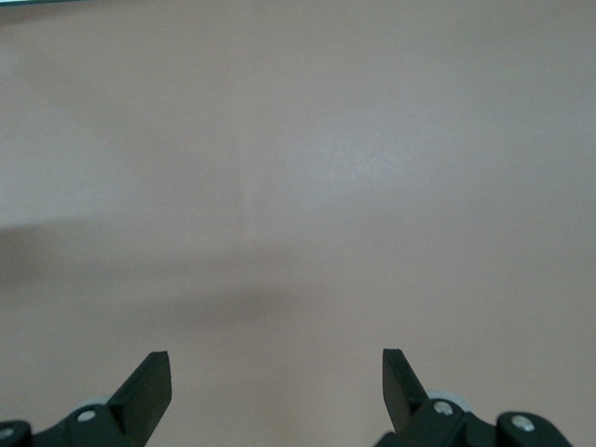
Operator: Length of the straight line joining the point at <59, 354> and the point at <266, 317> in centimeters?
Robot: Measured in 3D, the distance from the point at <59, 354> to the point at <266, 317> is 40.2 cm.
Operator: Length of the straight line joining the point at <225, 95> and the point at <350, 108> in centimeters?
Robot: Measured in 3D, the distance from the point at <225, 95> to the point at <350, 108> is 22.1 cm.
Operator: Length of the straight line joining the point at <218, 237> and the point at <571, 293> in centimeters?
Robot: Measured in 3D, the distance from the point at <218, 237> to the point at <571, 293> is 65.0 cm.
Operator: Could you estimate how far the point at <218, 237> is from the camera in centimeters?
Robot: The estimated depth of the point at <218, 237> from the camera is 65.4 cm.
